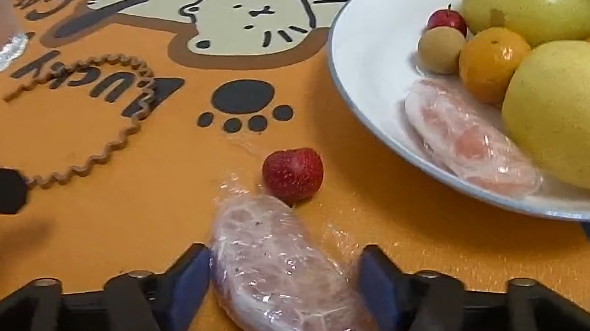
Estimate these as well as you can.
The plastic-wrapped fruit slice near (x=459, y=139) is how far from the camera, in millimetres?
About 163 mm.
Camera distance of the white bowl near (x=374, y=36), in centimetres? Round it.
I'd estimate 23 cm.
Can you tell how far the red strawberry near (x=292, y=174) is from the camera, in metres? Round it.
The camera is 0.18 m from the red strawberry near (x=292, y=174).
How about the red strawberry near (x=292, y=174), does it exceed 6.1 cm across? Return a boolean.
False
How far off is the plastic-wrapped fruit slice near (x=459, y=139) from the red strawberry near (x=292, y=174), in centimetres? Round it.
Estimated: 7 cm.
